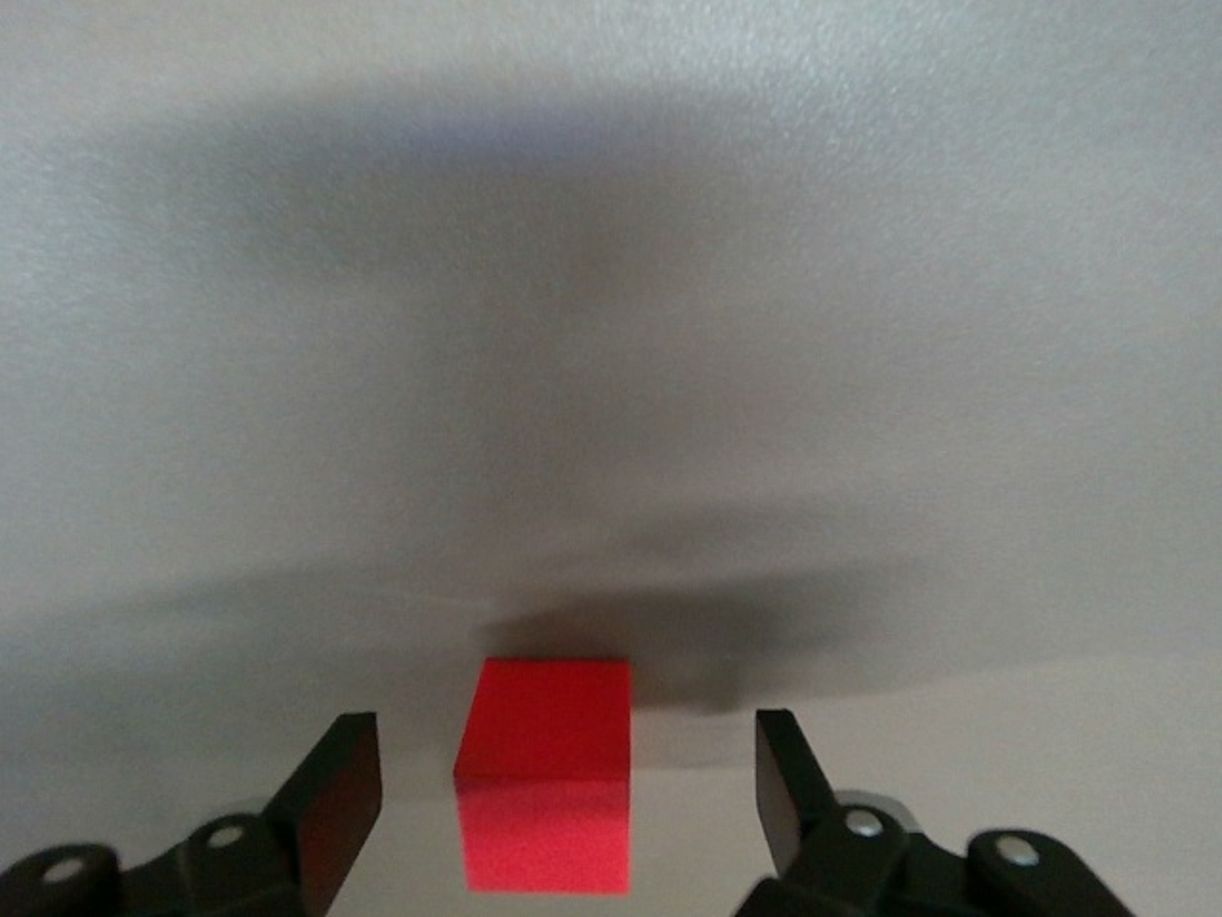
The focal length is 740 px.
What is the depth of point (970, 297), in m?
0.140
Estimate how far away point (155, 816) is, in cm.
19.7
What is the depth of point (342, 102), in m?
0.128
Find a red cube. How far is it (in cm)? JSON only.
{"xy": [547, 799], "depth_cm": 14.7}
